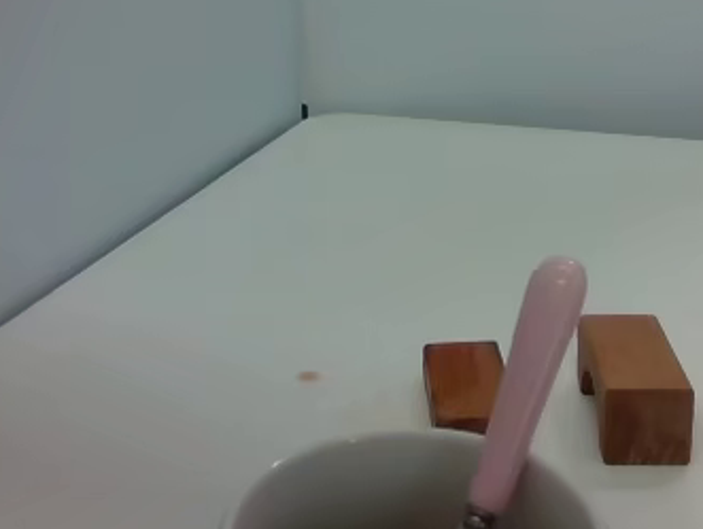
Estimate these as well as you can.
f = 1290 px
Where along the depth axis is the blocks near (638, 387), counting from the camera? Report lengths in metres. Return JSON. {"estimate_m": 0.430}
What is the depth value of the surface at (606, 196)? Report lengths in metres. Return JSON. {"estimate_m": 0.691}
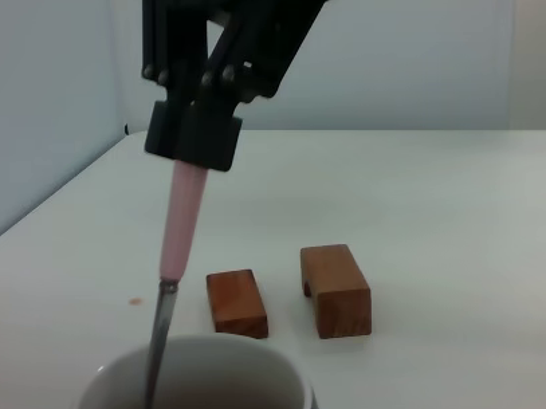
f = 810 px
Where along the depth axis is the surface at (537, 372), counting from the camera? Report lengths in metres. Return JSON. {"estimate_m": 0.412}
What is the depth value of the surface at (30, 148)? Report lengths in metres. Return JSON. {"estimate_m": 0.658}
